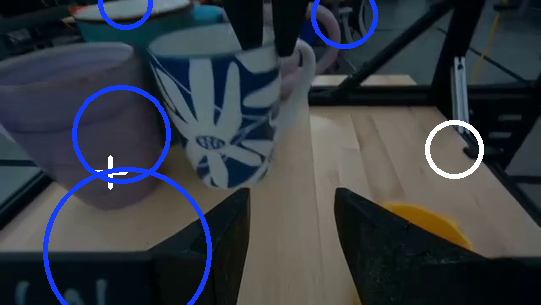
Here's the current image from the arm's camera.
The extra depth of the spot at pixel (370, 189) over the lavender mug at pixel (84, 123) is 264 millimetres.
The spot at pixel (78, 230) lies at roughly 186 millimetres from the camera.
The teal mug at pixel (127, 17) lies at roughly 191 millimetres from the camera.
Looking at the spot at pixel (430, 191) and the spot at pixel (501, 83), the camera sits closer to the spot at pixel (430, 191).
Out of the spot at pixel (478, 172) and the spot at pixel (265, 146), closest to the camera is the spot at pixel (265, 146).
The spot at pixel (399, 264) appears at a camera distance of 64 millimetres.
